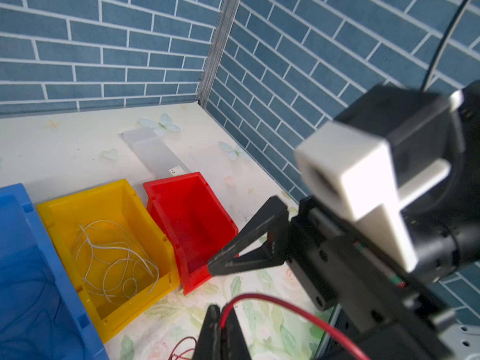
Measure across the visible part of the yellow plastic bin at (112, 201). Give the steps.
Actual span: about 17.7 cm
Opposite edges: (84, 191), (145, 309)
Span in the image = sqrt((145 - 84)^2 + (309 - 191)^2) = 133 px
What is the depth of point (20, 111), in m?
0.441
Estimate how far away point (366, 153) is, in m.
0.068
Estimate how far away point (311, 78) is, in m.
0.517
